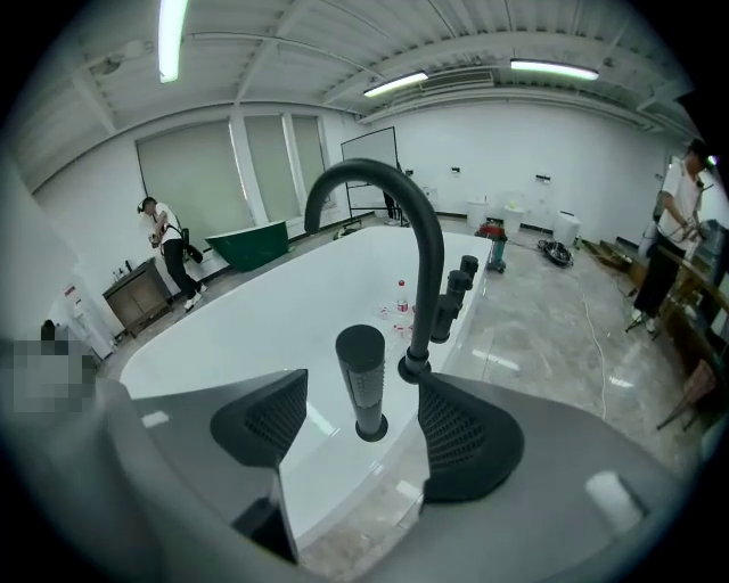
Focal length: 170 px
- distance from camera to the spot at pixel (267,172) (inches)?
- ~108.4 inches
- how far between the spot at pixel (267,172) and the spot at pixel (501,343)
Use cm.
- ~421.2 centimeters
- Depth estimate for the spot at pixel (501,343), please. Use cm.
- ~87.0 centimeters
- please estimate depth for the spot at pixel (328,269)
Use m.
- ~0.935 meters
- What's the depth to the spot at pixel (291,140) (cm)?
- ~274.5 centimeters
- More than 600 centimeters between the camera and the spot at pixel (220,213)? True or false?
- false
